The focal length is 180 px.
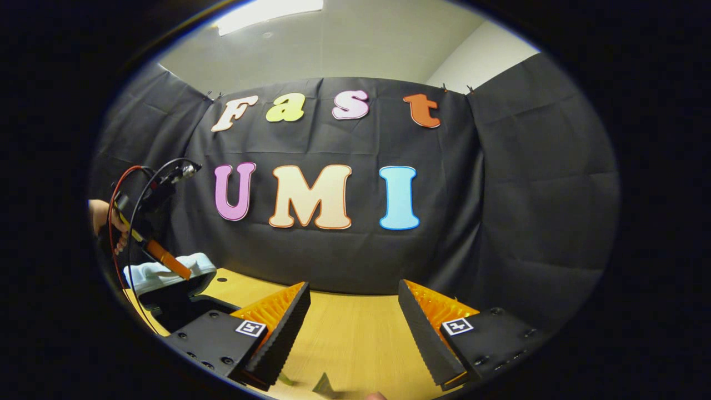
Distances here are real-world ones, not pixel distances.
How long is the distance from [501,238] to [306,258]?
0.903m

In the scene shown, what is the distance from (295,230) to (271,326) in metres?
0.693

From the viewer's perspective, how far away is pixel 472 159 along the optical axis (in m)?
0.780

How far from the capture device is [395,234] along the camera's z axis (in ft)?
2.389

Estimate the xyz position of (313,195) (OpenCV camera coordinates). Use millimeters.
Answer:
(-185, -44, 751)

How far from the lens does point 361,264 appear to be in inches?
28.21

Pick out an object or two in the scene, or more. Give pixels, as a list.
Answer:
- raised lid [167,270]
- suitcase [178,311]

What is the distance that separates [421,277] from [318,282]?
472mm

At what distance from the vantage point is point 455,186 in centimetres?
75.0

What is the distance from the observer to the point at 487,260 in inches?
25.97

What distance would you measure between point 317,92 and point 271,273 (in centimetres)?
114.3

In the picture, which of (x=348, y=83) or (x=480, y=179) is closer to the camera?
(x=480, y=179)

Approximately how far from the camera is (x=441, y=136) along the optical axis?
796mm

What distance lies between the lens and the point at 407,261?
717 mm

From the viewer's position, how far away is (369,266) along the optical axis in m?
0.715

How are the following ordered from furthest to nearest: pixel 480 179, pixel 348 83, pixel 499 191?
pixel 348 83, pixel 480 179, pixel 499 191

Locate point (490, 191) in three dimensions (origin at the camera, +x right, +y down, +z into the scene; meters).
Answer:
(0.684, -0.077, 0.712)

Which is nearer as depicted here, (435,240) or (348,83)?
(435,240)
